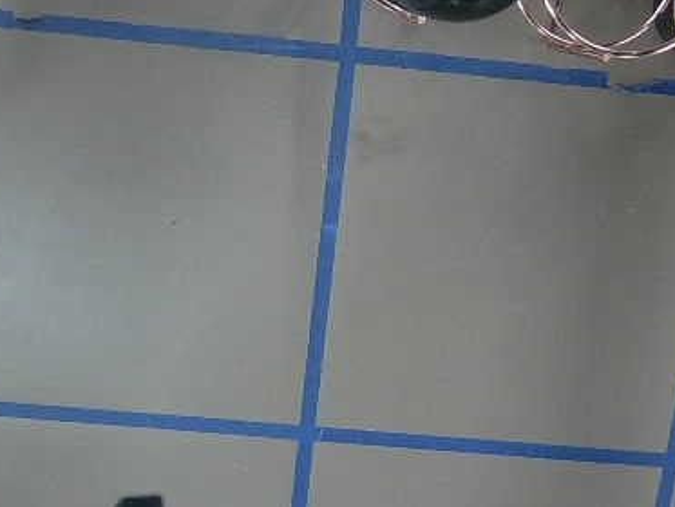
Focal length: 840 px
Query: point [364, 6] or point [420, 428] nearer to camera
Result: point [364, 6]
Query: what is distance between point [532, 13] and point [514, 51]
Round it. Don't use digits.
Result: two centimetres
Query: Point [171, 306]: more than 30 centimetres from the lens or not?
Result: yes
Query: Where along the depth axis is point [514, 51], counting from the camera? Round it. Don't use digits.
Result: forty-eight centimetres
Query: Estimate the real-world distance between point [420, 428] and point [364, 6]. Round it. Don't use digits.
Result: twenty-six centimetres
